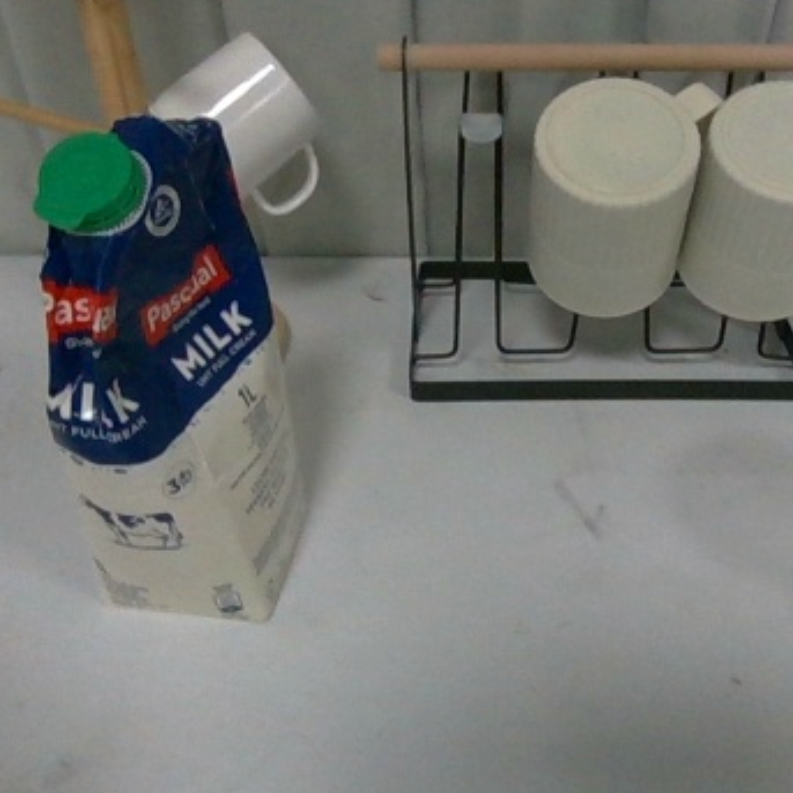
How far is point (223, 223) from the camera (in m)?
0.34
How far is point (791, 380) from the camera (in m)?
0.54
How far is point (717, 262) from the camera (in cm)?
44.6
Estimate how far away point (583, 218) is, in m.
0.41
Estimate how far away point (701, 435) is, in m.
0.51
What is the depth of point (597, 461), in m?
0.47
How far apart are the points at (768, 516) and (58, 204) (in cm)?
35.7
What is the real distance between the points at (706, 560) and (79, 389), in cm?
29.3
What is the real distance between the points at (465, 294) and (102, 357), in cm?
25.0
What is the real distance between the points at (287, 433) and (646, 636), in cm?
17.9
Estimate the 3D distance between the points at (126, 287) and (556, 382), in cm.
28.3
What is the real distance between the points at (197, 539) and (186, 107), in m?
0.23
